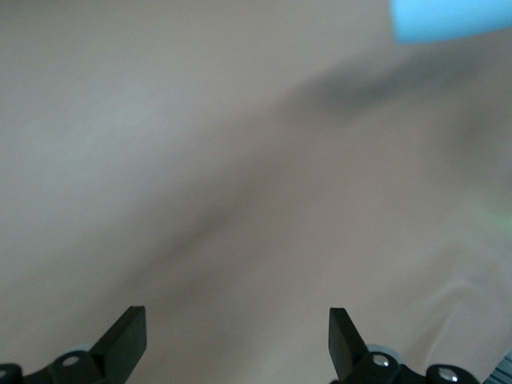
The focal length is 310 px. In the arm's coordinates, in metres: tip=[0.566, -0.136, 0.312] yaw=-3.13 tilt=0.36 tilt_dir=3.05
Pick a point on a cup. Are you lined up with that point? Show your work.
Cup: at (449, 17)
Where the gripper would land: (176, 215)
Offset right in the picture ≈ 0.235 m
Offset up in the picture ≈ 0.208 m
Picture right, in the arm's axes = (cos(yaw), sin(yaw)) = (cos(-3.13), sin(-3.13)) = (-1.000, -0.012)
Picture up, in the arm's axes = (-sin(yaw), cos(yaw)) = (0.012, -1.000)
Move = offset right × picture right + offset up × picture up = 0.235 × (-1.000, -0.012) + 0.208 × (0.012, -1.000) = (-0.233, -0.211) m
New position = tip + move = (0.566, -0.136) + (-0.233, -0.211) = (0.333, -0.347) m
Distance to move = √((-0.233)² + (-0.211)²) = 0.314 m
Lined up (within 0.02 m)? 0.314 ≥ 0.02, so no
